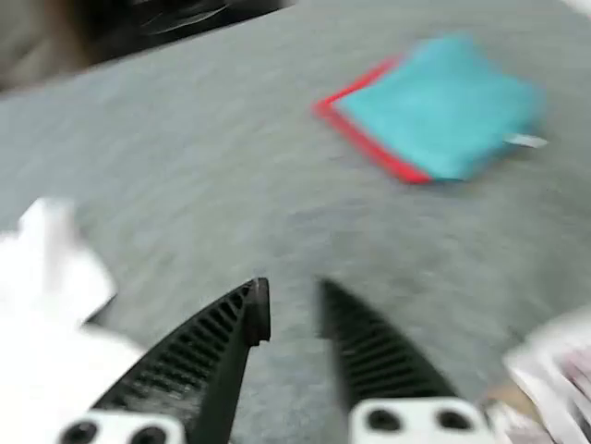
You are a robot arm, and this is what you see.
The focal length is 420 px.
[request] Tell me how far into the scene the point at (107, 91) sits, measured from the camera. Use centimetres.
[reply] 51.4 cm
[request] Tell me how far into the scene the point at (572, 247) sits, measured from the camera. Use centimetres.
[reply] 37.4 cm
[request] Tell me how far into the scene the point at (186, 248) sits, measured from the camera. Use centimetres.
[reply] 39.4 cm
